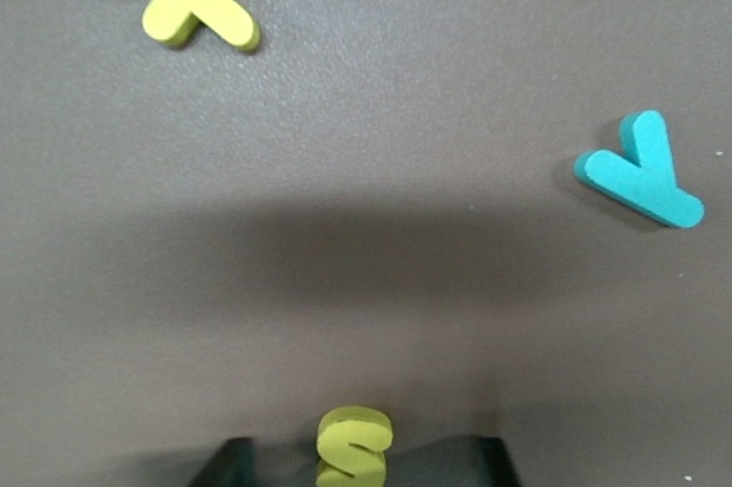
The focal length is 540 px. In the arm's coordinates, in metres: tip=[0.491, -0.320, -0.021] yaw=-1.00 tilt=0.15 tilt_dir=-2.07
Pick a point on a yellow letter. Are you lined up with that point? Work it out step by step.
Yellow letter: pixel (355, 438)
Going straight down, the gripper lands at: (364, 461)
Gap right in the image ≈ -0.001 m
Gap up in the image ≈ 0.019 m
Image right, in the arm's axes = (cos(yaw), sin(yaw)) = (cos(-1.00), sin(-1.00)) = (0.540, -0.841)
Image up, in the arm's axes = (-sin(yaw), cos(yaw)) = (0.841, 0.540)
Move = gap right × image right + gap up × image up = -0.001 × (0.540, -0.841) + 0.019 × (0.841, 0.540) = (0.015, 0.011) m
New position = tip + move = (0.491, -0.320) + (0.015, 0.011) = (0.506, -0.309) m
Length of the move = √(0.015² + 0.011²) = 0.019 m
Lined up (within 0.02 m)? 0.019 < 0.02, so yes
